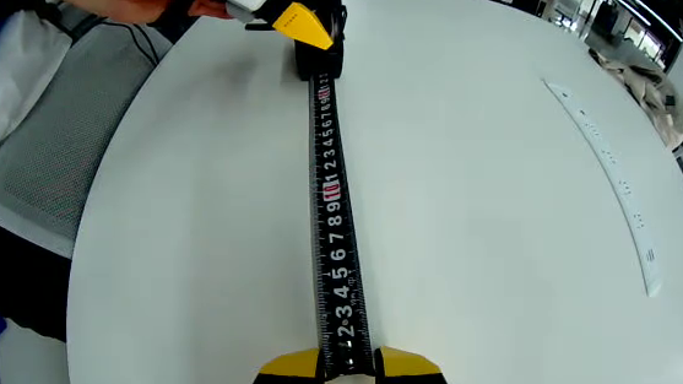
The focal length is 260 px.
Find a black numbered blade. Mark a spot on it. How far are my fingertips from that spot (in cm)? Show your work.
Where the fingertips would meet: at (359, 345), depth ≈ 12.5 cm
Black numbered blade: at (345, 346), depth ≈ 11.0 cm
Ahead = object depth - fingertip depth = 11.0 - 12.5 = -1.5 cm
Right of the fingertips ≈ -0.7 cm
Down from the fingertips ≈ -0.7 cm
Total distance = √(ahead² + right² + down²) = √((-1.5)² + (-0.7)² + (-0.7)²) = 1.8 cm
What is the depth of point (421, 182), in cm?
16.6
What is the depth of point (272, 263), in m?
0.145
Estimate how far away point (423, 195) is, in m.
0.162
